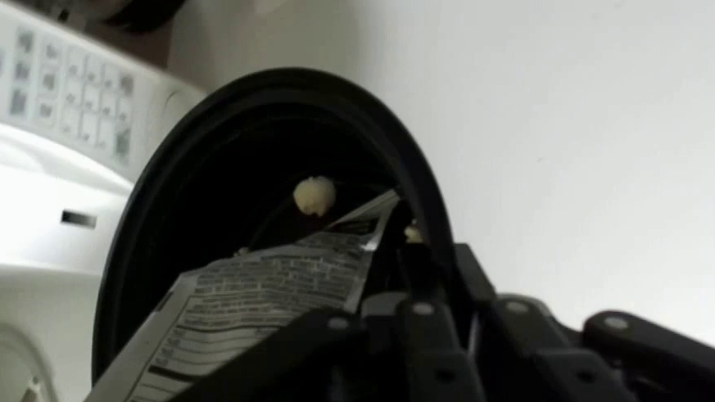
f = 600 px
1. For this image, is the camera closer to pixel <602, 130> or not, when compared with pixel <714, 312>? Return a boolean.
false
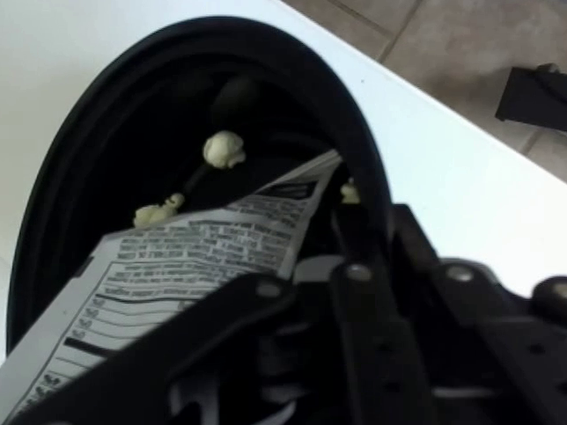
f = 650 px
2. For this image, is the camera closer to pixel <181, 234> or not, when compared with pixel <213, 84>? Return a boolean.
true
